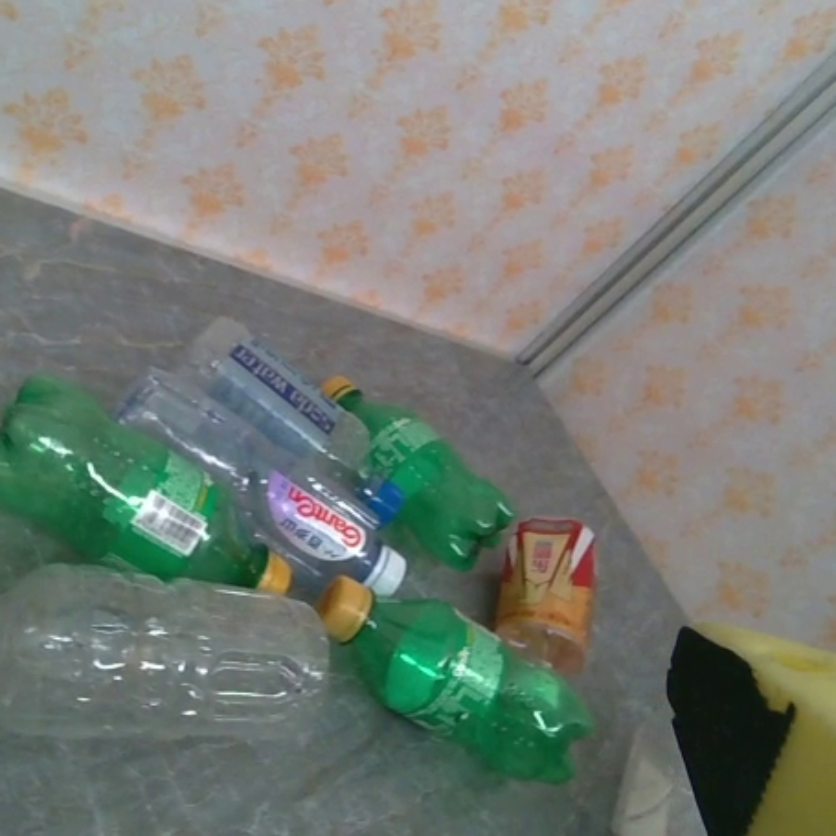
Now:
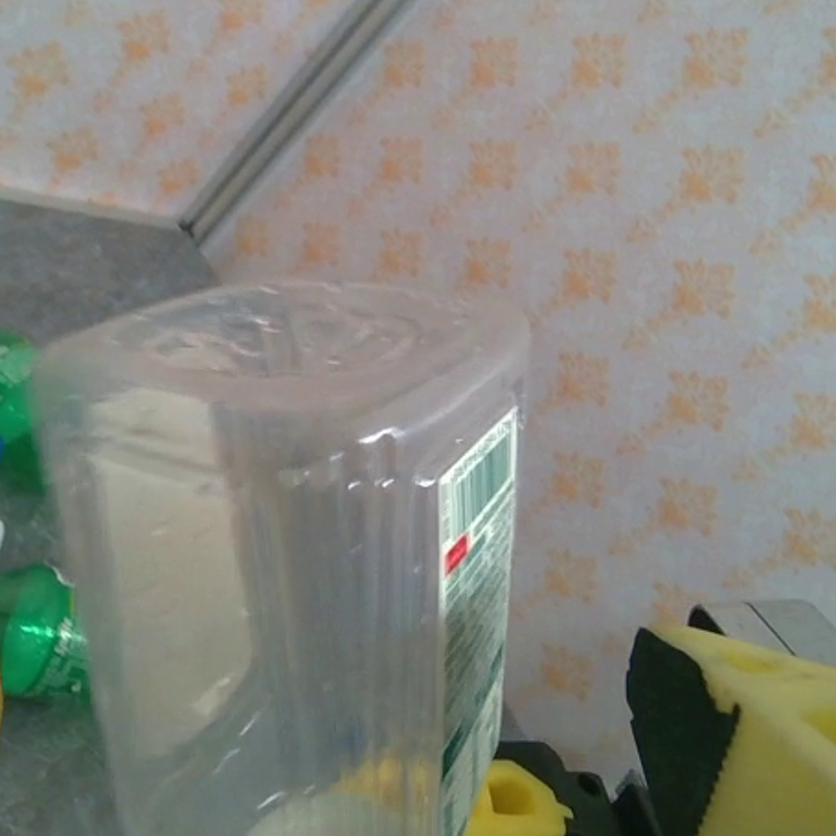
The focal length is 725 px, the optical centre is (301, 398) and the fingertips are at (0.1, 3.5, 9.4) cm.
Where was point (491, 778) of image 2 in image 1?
out of view
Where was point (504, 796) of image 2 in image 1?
out of view
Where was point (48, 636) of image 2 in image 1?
[441, 662]
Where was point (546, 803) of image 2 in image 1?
out of view
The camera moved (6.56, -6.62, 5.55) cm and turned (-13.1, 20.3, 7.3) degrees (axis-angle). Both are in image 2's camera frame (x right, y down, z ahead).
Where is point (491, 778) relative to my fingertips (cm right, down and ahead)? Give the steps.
Same point in image 1: out of view, so can't triangulate
Depth by eye ≈ 17.4 cm
Right of the camera = (x - centre x) * depth / focal length = (491 - 301) * 17.4 / 725 = 4.6 cm
Down from the camera = (y - centre y) * depth / focal length = (778 - 398) * 17.4 / 725 = 9.1 cm
Offset = (right, down, depth) - fingertips = (4.6, 9.1, 17.4) - (0.1, 3.5, 9.4) = (4.5, 5.6, 8.0) cm
Between the fingers? no
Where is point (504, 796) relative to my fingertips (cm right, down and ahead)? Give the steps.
Same point in image 1: out of view, so can't triangulate
Depth by eye ≈ 17.2 cm
Right of the camera = (x - centre x) * depth / focal length = (504 - 301) * 17.2 / 725 = 4.8 cm
Down from the camera = (y - centre y) * depth / focal length = (796 - 398) * 17.2 / 725 = 9.4 cm
Offset = (right, down, depth) - fingertips = (4.8, 9.4, 17.2) - (0.1, 3.5, 9.4) = (4.7, 5.9, 7.8) cm
Between the fingers? no
